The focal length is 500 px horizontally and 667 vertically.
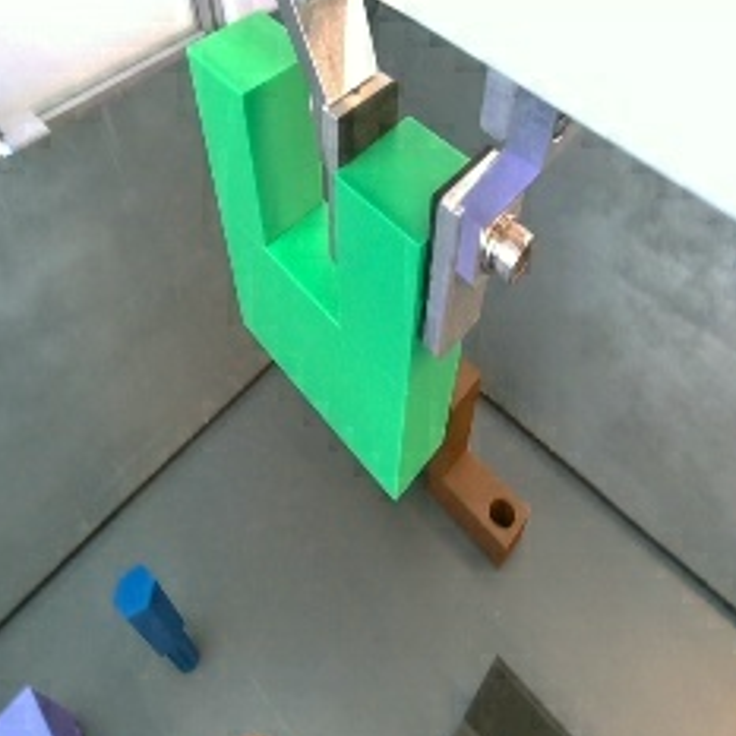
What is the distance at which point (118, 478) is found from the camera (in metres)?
0.394

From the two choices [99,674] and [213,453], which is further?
[213,453]

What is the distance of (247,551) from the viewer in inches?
15.12

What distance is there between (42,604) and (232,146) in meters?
0.331

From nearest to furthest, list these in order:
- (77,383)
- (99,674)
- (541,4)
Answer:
(541,4) → (99,674) → (77,383)

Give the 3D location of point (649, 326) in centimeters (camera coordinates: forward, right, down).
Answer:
(36.5, 20.9, -2.3)

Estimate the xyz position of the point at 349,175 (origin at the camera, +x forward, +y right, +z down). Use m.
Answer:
(0.137, -0.005, -0.040)

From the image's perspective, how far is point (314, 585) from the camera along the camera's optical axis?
37.0cm

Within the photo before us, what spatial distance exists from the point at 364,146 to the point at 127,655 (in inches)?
13.10

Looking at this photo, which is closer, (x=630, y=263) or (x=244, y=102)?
(x=244, y=102)

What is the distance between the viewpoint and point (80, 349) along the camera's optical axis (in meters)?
0.378

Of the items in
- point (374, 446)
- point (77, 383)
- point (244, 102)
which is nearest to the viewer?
point (244, 102)

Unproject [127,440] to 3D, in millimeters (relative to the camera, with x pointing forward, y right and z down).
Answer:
(398, -194, 44)

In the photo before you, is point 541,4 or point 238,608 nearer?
point 541,4

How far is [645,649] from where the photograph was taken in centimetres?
34.4

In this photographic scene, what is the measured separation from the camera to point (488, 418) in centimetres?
44.2

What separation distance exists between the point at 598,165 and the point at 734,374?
0.470ft

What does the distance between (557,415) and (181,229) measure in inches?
13.45

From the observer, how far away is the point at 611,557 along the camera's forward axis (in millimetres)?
377

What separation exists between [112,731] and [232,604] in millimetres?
94

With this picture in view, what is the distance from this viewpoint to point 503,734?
0.304 meters

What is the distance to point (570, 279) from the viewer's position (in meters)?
0.395

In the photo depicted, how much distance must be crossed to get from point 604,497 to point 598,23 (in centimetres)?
38.4
